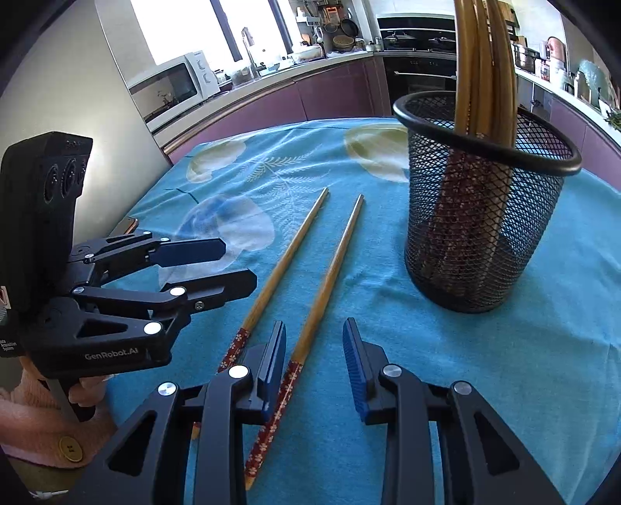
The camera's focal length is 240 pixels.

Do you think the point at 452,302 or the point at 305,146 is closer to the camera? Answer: point at 452,302
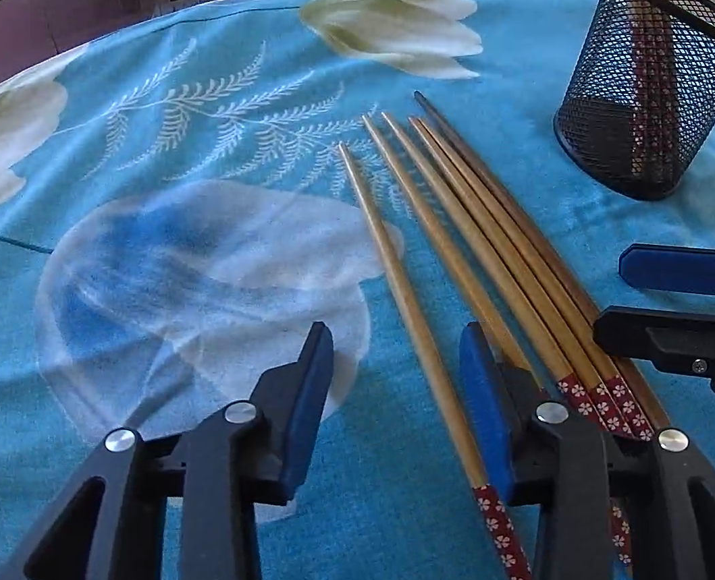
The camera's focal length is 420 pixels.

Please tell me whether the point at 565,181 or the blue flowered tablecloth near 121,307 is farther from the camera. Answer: point at 565,181
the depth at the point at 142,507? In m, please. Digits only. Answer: 0.064
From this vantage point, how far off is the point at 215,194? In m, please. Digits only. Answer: 0.163
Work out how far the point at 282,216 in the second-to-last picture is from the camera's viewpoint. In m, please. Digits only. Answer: 0.207
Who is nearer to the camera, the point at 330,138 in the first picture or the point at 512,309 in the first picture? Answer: point at 512,309 in the first picture
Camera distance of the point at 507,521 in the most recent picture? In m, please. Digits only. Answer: 0.102
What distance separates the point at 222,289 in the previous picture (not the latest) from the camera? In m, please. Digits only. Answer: 0.121
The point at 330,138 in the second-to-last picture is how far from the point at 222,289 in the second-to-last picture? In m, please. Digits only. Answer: 0.241
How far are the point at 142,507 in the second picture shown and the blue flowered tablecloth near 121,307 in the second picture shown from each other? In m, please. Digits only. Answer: 0.092
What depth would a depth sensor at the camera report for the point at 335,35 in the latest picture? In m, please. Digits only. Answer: 0.223
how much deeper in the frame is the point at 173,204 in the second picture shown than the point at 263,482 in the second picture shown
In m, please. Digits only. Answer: 0.089
